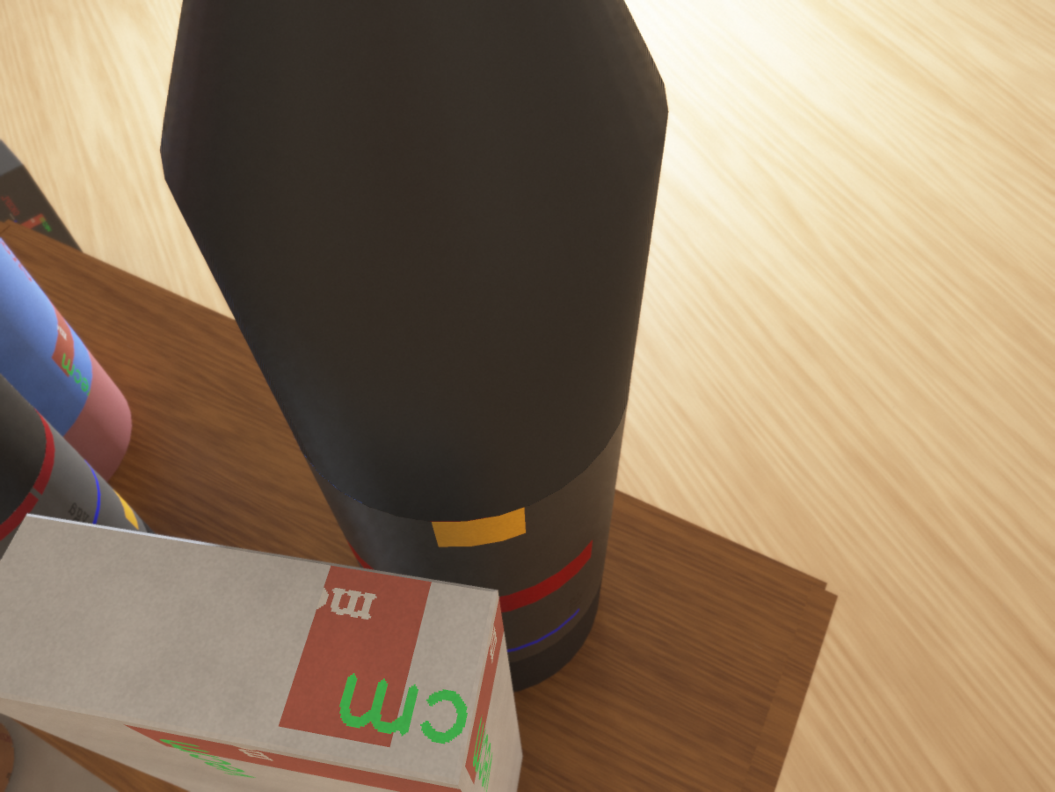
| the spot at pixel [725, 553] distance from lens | 13.4in |
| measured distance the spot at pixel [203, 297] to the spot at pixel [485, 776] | 40.3in |
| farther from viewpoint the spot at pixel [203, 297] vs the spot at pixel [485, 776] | the spot at pixel [203, 297] |
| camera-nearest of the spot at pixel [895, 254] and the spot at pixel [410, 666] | the spot at pixel [410, 666] |
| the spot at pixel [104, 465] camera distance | 14.2in |
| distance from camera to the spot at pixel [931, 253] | 43.3in |
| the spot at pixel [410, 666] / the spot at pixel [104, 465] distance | 10.7in |
